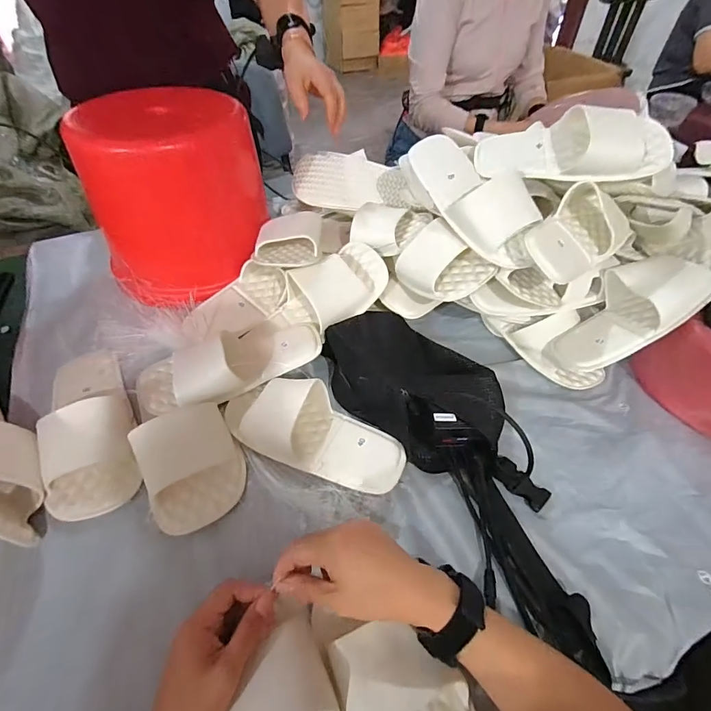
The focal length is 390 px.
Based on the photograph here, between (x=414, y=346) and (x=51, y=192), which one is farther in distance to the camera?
(x=51, y=192)

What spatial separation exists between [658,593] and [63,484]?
2.042 feet

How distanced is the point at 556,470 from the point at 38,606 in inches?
21.50

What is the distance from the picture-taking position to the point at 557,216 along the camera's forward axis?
0.521 meters

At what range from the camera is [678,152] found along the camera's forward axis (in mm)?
1033

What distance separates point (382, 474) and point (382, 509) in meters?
0.036

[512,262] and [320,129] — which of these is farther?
[320,129]

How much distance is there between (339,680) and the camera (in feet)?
1.009

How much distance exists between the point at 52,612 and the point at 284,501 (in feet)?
0.743

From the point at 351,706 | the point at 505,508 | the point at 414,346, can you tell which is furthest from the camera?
the point at 414,346

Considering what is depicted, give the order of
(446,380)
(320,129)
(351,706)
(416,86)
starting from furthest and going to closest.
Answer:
1. (320,129)
2. (416,86)
3. (446,380)
4. (351,706)

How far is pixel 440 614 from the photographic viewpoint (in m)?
0.292

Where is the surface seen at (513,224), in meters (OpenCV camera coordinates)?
(0.202, -0.167, 0.498)

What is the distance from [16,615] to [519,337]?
648 mm

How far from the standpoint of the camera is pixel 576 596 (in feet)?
1.179

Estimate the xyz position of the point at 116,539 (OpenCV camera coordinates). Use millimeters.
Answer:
(-246, 189, 401)

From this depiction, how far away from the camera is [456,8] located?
0.925m

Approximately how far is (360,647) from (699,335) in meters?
0.501

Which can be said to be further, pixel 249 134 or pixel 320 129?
pixel 320 129

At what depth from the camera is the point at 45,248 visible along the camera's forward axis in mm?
746

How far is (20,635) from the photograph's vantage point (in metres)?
0.349

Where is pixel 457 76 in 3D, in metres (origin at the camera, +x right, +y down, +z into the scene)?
(0.269, -0.738, 1.033)

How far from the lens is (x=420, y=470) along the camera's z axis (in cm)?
44.5
